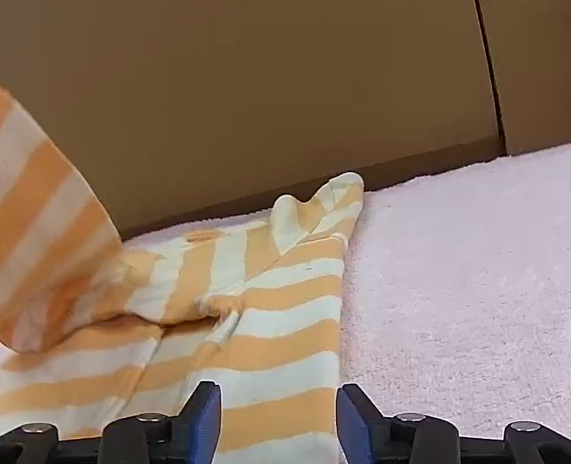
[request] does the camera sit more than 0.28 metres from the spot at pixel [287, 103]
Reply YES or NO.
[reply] YES
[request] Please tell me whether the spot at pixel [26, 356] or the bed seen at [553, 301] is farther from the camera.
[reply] The spot at pixel [26, 356] is more distant.
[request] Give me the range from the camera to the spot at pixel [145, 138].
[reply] It's about 0.456 metres away.
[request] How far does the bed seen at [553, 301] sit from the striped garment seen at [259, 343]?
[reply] approx 0.134 metres
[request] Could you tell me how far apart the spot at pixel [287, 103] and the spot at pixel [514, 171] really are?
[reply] Close to 0.194 metres.
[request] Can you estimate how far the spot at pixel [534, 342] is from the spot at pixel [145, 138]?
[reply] That's roughly 0.374 metres.
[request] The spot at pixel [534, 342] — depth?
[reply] Roughly 0.186 metres.
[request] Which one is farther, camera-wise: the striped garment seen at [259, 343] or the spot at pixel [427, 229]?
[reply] The farther one is the spot at pixel [427, 229].
